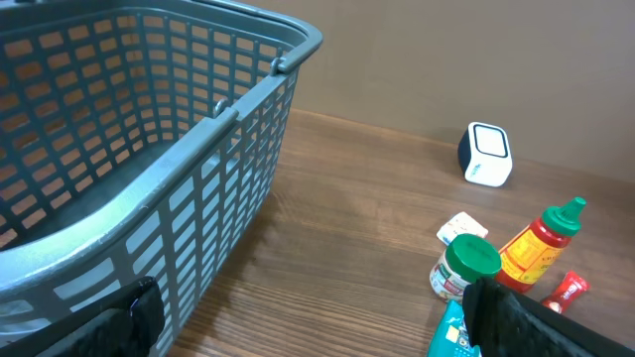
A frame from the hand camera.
I'm checking: the point at (471, 92) further than 30 cm from the camera? (Y/N)
Answer: Y
Compare the depth of the point at (345, 23) and the point at (226, 46). Which is farther?
Answer: point at (345, 23)
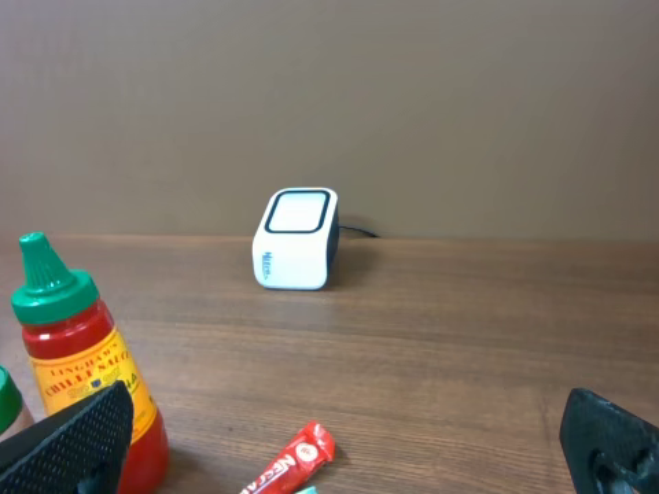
I'm checking: the point at (647, 437) further than 10 cm from the camera? (Y/N)
Answer: N
Compare the depth of the point at (348, 319) and the point at (140, 213). Which is farther?
Answer: point at (140, 213)
